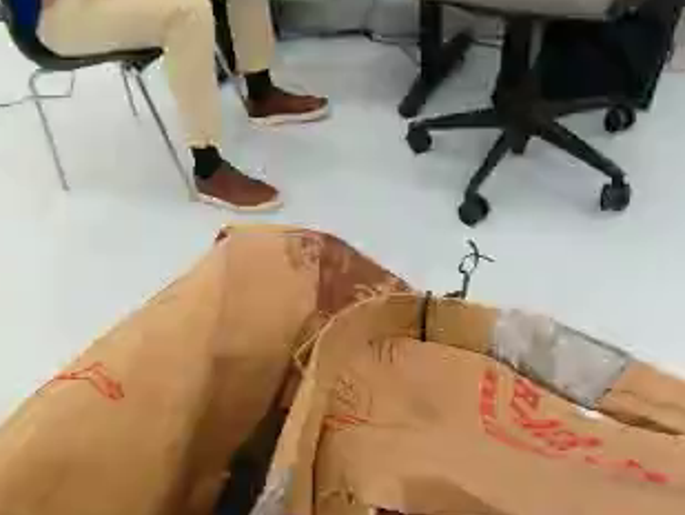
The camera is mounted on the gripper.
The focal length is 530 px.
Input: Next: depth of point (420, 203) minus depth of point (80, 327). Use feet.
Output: 0.7
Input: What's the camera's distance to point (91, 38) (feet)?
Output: 4.4
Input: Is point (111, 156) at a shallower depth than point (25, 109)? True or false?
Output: true
